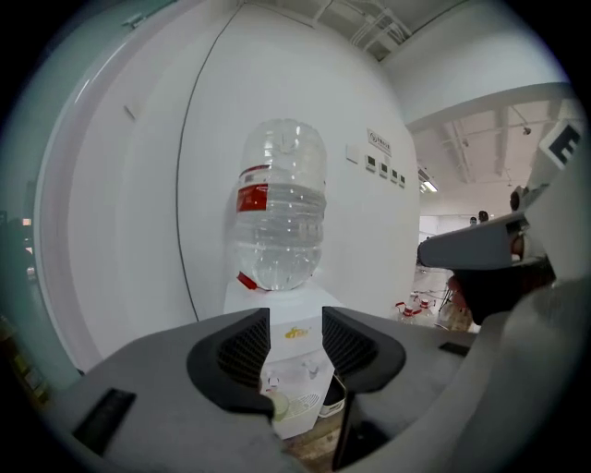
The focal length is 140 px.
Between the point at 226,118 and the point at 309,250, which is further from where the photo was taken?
the point at 226,118

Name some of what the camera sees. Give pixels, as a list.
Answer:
- cup [280, 406]

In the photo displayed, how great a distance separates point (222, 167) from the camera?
43.4cm

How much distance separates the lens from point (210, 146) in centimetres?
40.6

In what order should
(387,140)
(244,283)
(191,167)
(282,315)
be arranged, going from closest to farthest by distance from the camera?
1. (282,315)
2. (244,283)
3. (191,167)
4. (387,140)

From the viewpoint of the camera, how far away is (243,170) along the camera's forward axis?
31.7 cm

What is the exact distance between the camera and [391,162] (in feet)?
2.800

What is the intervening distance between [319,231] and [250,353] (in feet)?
1.050

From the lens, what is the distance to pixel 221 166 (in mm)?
432

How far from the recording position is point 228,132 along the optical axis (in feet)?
1.397

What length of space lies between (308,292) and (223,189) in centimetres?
44.6

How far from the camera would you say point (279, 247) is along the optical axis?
0.992 feet

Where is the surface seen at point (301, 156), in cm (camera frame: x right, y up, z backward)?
(1.2, 19.5, -31.0)

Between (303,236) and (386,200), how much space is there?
0.826 meters

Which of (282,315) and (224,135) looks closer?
(282,315)

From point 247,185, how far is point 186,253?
33.8cm

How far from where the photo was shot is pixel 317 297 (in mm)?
377

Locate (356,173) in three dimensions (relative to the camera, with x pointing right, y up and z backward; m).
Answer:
(0.338, 0.358, -0.706)
